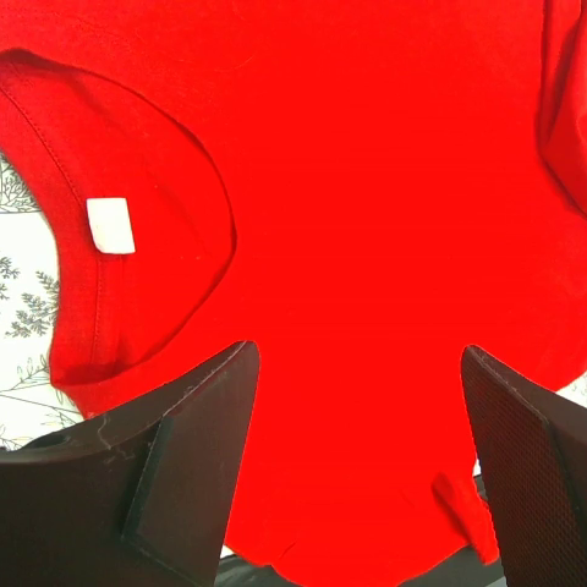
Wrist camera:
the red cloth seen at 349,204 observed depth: 30cm
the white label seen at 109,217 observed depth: 22cm
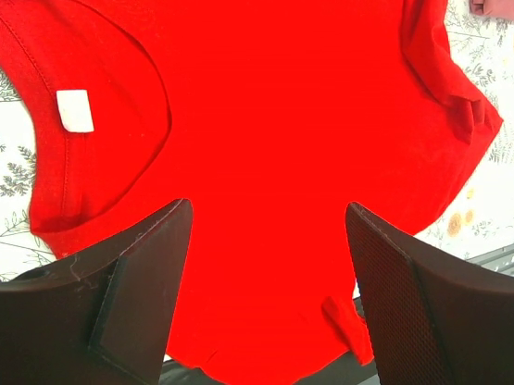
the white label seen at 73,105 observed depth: 22cm
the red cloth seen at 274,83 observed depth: 31cm
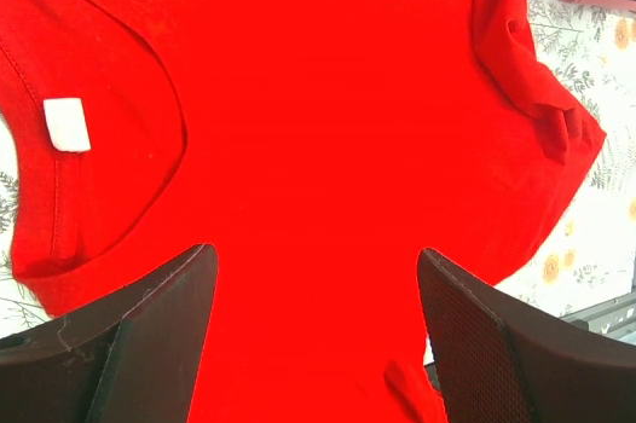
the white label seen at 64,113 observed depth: 23cm
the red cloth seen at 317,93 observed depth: 33cm
